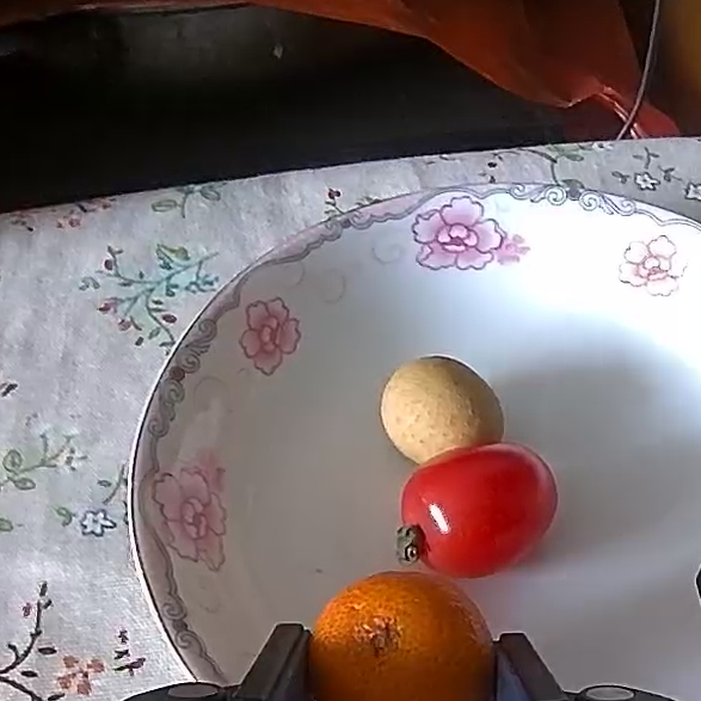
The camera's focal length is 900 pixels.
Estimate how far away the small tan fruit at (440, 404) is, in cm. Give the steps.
Physical size ≈ 2.7 cm
Edges: (382, 422), (492, 390)
Size in the image = √((492 − 382)² + (422 − 390)²) = 115 px
Depth = focal length × physical size ÷ size in the image = 900 × 2.7 ÷ 115 = 21.1 cm
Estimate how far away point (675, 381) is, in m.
0.236
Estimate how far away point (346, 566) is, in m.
0.205
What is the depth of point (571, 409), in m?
0.233
